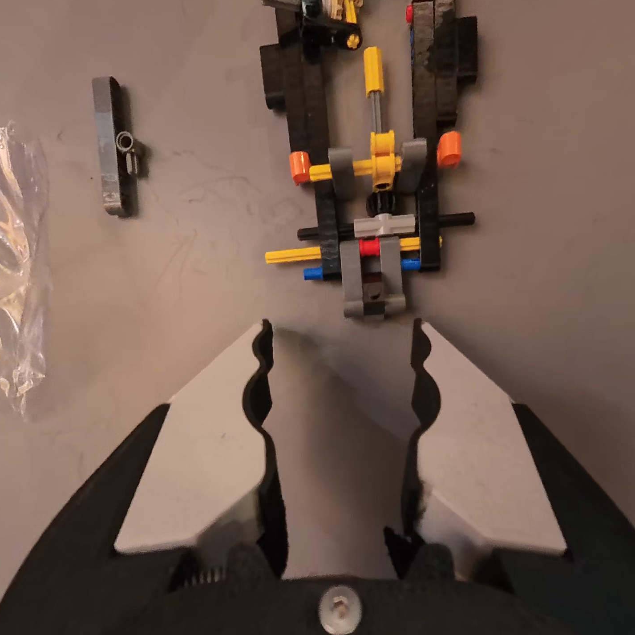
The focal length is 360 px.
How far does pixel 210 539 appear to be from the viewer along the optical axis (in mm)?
60

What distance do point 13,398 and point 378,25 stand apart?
0.229 m

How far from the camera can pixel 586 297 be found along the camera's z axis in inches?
5.60

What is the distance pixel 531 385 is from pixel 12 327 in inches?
9.23

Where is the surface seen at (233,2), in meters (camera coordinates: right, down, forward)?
(-0.033, -0.128, 0.170)

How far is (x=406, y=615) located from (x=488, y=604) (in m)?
0.012

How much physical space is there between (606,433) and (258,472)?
0.151 m

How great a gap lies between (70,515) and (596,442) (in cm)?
18.0

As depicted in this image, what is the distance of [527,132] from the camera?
0.150m

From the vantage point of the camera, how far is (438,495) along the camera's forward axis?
0.206 ft

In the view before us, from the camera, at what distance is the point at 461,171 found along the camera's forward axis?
153 mm

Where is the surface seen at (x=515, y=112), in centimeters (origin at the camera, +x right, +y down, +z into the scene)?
(8.1, -8.1, 15.1)

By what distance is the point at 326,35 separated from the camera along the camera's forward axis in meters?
0.150

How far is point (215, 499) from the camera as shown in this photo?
65mm

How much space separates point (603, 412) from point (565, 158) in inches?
4.17

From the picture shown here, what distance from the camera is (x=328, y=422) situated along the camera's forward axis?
0.155 meters

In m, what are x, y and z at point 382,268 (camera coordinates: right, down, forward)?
(0.027, -0.018, 0.145)

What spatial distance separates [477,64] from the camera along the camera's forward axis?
154 mm
